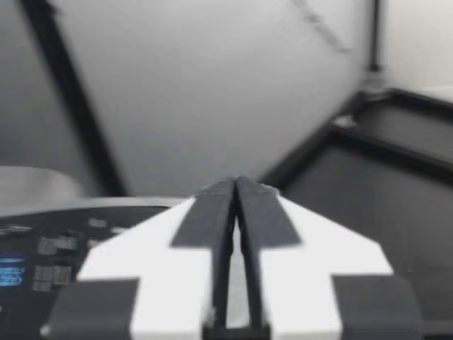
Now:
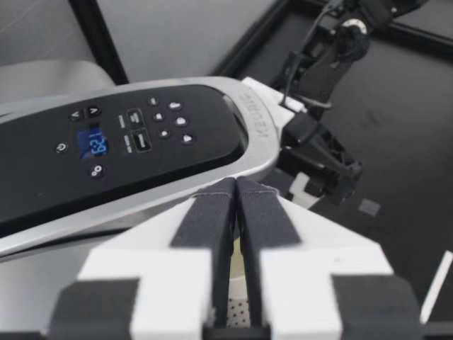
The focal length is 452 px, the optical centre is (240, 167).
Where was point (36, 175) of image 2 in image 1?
out of view
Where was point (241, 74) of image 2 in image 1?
hidden
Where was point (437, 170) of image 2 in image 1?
out of view
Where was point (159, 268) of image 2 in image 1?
on the gripper
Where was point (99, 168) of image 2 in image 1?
out of view
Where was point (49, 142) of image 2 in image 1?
out of view
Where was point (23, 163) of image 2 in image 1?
out of view
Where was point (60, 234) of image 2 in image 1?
out of view
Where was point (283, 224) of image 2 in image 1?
on the gripper
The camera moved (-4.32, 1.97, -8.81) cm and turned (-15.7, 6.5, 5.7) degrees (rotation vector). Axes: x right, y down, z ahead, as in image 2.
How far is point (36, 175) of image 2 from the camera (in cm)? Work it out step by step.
Same point in image 1: out of view, so can't triangulate
Depth by eye: about 27.6 cm
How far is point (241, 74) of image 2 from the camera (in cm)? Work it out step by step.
Same point in image 1: hidden, so can't triangulate
Depth by eye: about 71.8 cm
